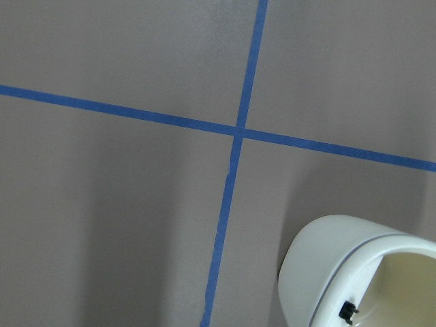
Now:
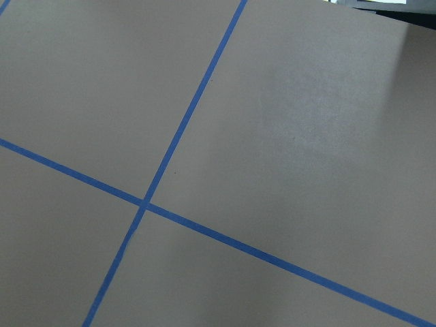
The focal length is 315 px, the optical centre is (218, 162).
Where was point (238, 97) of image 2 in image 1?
out of view
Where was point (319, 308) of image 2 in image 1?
[100, 136]
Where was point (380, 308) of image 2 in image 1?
[166, 121]
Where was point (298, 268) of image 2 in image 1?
[69, 99]
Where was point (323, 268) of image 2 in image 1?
[98, 92]
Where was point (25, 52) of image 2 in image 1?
out of view
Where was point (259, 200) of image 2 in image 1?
[9, 29]
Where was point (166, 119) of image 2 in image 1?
out of view
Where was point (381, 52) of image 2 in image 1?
out of view
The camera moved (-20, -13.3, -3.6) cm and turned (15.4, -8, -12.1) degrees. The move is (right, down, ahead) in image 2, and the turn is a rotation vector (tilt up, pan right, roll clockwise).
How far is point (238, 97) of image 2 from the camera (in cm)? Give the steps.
Match in image 1: out of view, so can't triangulate
Estimated depth ≈ 46.6 cm
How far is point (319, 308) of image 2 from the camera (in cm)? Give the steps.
Match in image 1: (100, 136)
Lens distortion: small
Without the rotation = (100, 136) rotated by (-15.4, 8, 12.1) degrees = (146, 201)
Disparity in x = 146 - 319 = -173 px
Pixels from centre = 146 - 218 = -72 px
Depth = (focal length · move right - pixels from centre · move ahead) / disparity = (315 · (-20) - (-72) · (-3.6)) / (-173) = (-6300 - 259.2) / (-173) = -6559.2 / (-173) = 37.9 cm
